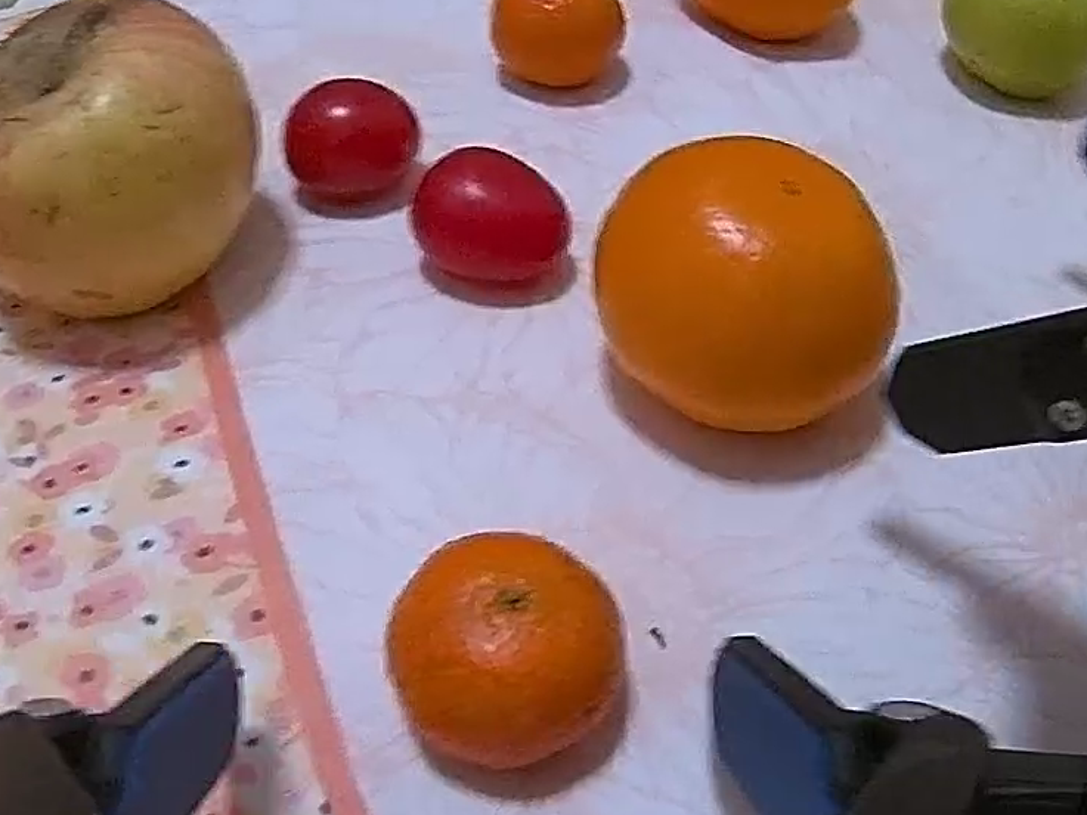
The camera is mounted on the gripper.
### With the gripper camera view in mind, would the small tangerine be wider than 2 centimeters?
yes

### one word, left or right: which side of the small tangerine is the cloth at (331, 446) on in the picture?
left

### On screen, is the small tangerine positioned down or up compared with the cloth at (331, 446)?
down

